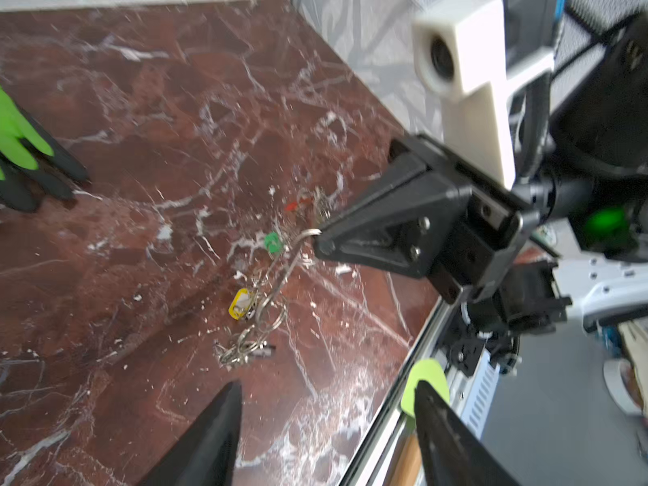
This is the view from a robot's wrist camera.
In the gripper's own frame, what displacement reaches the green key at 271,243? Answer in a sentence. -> The hand-frame displacement from the fingertips to the green key at 271,243 is 75 mm to the left, 88 mm down and 285 mm forward.
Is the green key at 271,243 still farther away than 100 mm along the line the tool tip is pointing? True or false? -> True
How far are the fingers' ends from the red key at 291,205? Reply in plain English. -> Distance from the fingertips to the red key at 291,205: 355 mm.
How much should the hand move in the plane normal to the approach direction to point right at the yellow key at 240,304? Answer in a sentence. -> Aligning the claw with the yellow key at 240,304 in gripper coordinates takes 103 mm to the left and 125 mm down.
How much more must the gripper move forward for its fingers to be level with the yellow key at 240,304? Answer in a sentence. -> The gripper's remaining advance to be level with the yellow key at 240,304 is 206 mm.
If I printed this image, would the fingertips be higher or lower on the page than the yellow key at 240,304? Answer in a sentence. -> The fingertips are lower in the image.
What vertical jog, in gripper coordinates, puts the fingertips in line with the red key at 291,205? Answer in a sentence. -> For the arm to point straight at the red key at 291,205, its up/down shift in the tool frame is 57 mm down.
